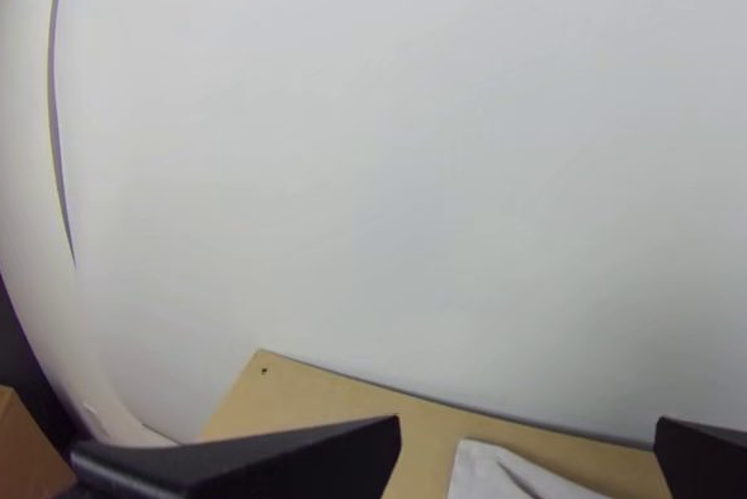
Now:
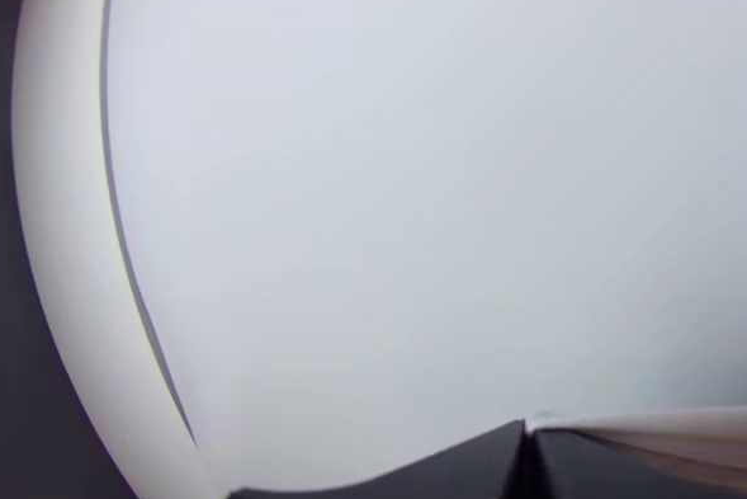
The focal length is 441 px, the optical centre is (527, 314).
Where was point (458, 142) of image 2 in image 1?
out of view
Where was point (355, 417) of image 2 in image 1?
[232, 252]
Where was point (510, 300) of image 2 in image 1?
[461, 117]
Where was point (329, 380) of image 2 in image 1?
[210, 198]
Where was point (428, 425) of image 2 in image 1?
[314, 276]
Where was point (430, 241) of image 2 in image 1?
[377, 23]
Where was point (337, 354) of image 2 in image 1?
[226, 164]
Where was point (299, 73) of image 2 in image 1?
out of view
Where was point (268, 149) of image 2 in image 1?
out of view
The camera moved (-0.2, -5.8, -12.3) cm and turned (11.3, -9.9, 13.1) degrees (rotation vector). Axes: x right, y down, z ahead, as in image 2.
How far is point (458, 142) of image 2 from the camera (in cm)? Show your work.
Match in image 1: out of view, so can't triangulate
Depth ≈ 38.6 cm
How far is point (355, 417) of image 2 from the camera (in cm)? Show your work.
Match in image 1: (232, 252)
Lens distortion: too large to triangulate
Depth ≈ 53.0 cm
